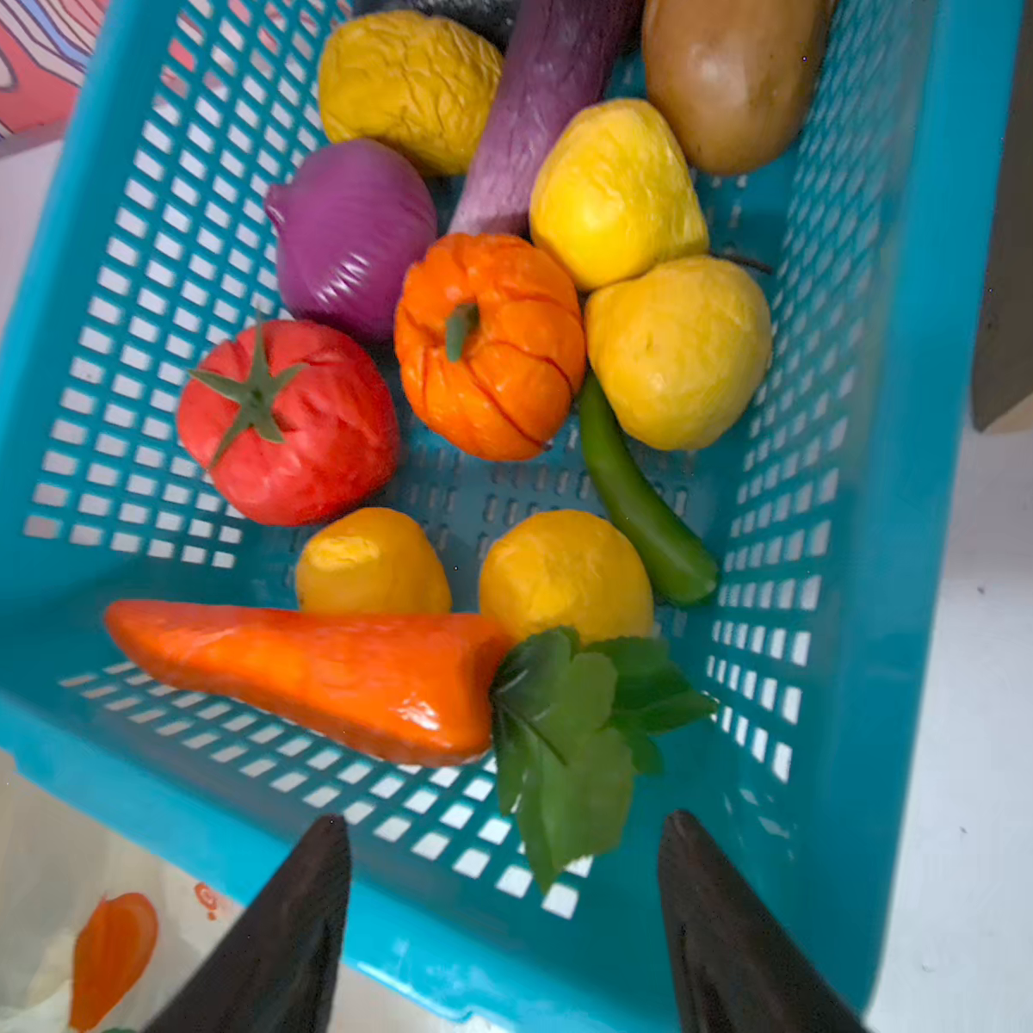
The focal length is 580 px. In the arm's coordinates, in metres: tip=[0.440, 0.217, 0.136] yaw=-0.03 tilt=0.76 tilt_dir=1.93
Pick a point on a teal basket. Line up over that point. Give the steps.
Teal basket: at (91, 518)
Going straight down, the gripper lands at: (541, 803)
Gap right in the picture ≈ -0.174 m
Gap up in the picture ≈ 0.074 m
Picture right, in the arm's axes = (cos(yaw), sin(yaw)) = (cos(-0.03), sin(-0.03)) = (1.000, -0.030)
Picture up, in the arm's axes = (-sin(yaw), cos(yaw)) = (0.030, 1.000)
Move = gap right · picture right + gap up · picture up = -0.174 · (1.000, -0.030) + 0.074 · (0.030, 1.000) = (-0.172, 0.079) m
New position = tip + move = (0.440, 0.217) + (-0.172, 0.079) = (0.268, 0.296) m
Distance to move = √((-0.172)² + 0.079²) = 0.189 m
Lined up before the move (within 0.02 m)? 0.189 ≥ 0.02, so no
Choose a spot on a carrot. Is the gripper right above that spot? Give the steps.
Carrot: at (384, 683)
Going straight down, the gripper lands at: (541, 803)
Gap right in the picture ≈ -0.045 m
Gap up in the picture ≈ 0.022 m
Picture right, in the arm's axes = (cos(yaw), sin(yaw)) = (cos(-0.03), sin(-0.03)) = (1.000, -0.030)
Picture up, in the arm's axes = (-sin(yaw), cos(yaw)) = (0.030, 1.000)
Move = gap right · picture right + gap up · picture up = -0.045 · (1.000, -0.030) + 0.022 · (0.030, 1.000) = (-0.044, 0.023) m
New position = tip + move = (0.440, 0.217) + (-0.044, 0.023) = (0.396, 0.240) m
Distance to move = √((-0.044)² + 0.023²) = 0.050 m
Lined up (within 0.02 m)? 0.050 ≥ 0.02, so no
